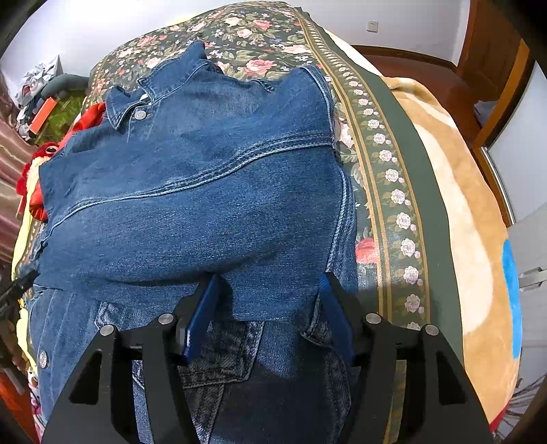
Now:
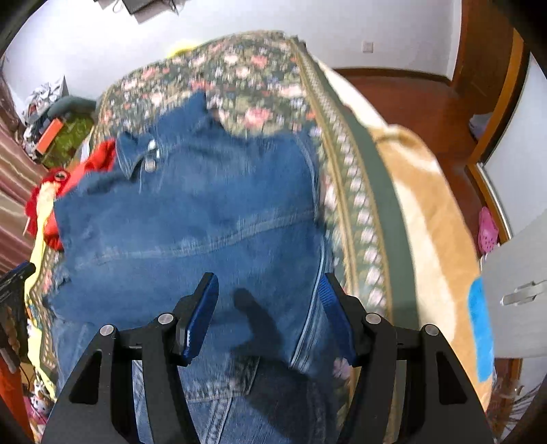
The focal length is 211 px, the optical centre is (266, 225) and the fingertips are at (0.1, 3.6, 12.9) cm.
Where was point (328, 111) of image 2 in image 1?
[336, 64]
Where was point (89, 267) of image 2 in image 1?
[63, 222]
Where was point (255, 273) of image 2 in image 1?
[259, 208]
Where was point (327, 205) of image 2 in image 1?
[342, 142]
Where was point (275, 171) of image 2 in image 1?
[282, 102]
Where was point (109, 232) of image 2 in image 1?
[89, 182]
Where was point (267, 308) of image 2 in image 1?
[275, 259]
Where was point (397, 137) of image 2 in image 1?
[411, 90]
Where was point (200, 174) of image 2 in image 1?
[195, 117]
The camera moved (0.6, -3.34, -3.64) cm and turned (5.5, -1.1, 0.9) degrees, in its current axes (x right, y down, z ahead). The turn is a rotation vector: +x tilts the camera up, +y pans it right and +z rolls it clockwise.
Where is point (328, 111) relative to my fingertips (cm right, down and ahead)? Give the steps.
In image 1: (336, 64)
Lens distortion: too large to triangulate
Depth by eye ~ 27.2 cm
Right of the camera ~ 9.2 cm
Down from the camera ~ -17.1 cm
Offset = (right, down, depth) - fingertips = (9.2, -17.1, 27.2) - (0.1, 3.6, 12.9) = (9.1, -20.7, 14.3) cm
Between the fingers? no
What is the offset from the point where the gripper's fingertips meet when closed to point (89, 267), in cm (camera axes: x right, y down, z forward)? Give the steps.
In image 1: (63, 222)
Lens distortion: too large to triangulate
Depth by eye ~ 19.2 cm
Right of the camera ~ -22.4 cm
Down from the camera ~ 5.3 cm
Offset = (right, down, depth) - fingertips = (-22.4, 5.3, 19.2) - (0.1, 3.6, 12.9) = (-22.5, 1.7, 6.3) cm
Between the fingers? no
